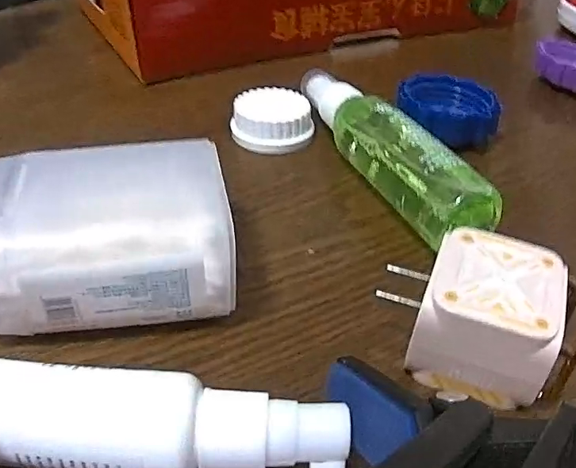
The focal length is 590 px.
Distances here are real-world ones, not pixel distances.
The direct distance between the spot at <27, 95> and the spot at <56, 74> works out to 32 millimetres.
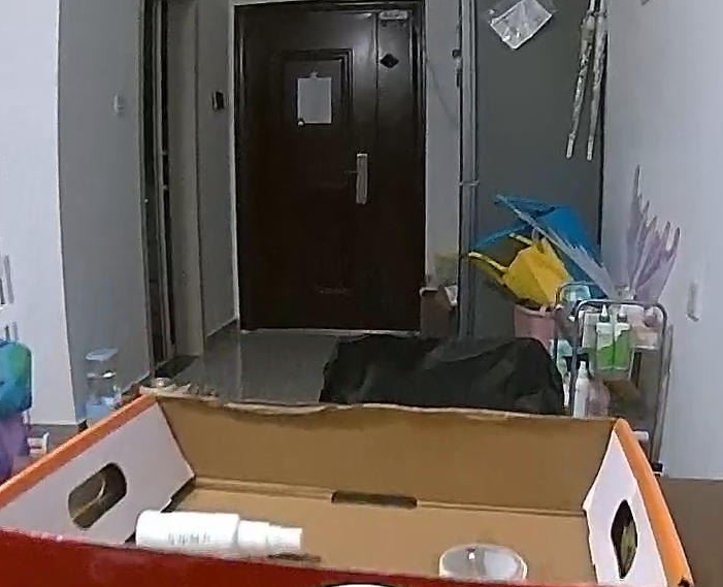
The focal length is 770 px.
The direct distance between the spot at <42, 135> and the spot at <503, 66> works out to 1753 millimetres.
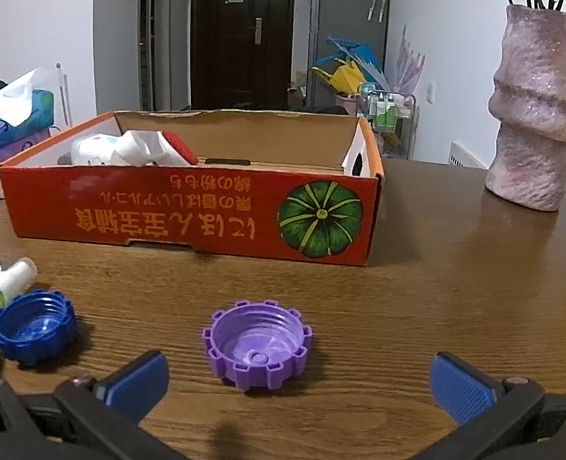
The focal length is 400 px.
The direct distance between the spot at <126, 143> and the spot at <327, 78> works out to 2576 millimetres.
